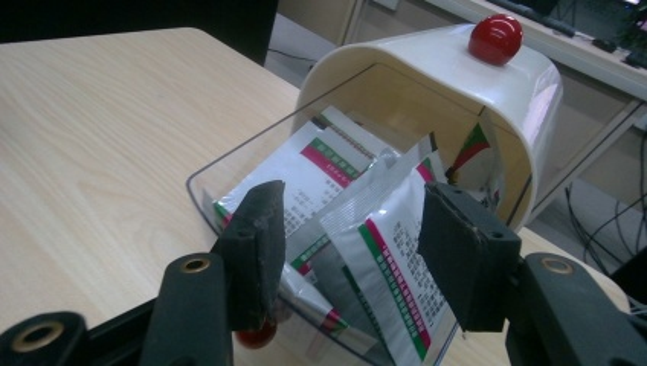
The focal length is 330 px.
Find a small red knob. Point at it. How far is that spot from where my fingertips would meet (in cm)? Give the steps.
Where the fingertips would meet: pixel (349, 202), depth ≈ 11.2 cm
Small red knob: pixel (498, 34), depth ≈ 16.6 cm
Ahead = object depth - fingertip depth = 16.6 - 11.2 = 5.4 cm
Right of the fingertips ≈ 8.0 cm
Down from the fingertips ≈ -8.1 cm
Straight-line distance = √(ahead² + right² + down²) = √(5.4² + 8.0² + (-8.1)²) = 12.6 cm
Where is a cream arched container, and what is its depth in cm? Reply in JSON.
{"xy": [408, 81], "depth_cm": 22.5}
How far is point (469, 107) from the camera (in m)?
0.204
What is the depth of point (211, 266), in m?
0.066
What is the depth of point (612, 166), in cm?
124.9
